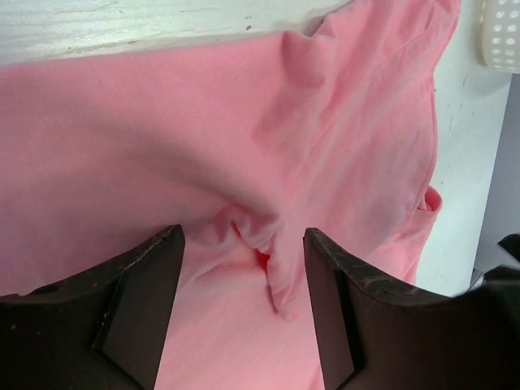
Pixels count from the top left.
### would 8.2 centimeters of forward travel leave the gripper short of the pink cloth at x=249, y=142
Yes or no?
no

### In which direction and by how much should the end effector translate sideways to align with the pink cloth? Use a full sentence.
Relative to the jaws, the side-to-side position of the pink cloth is 0.3 centimeters to the right.

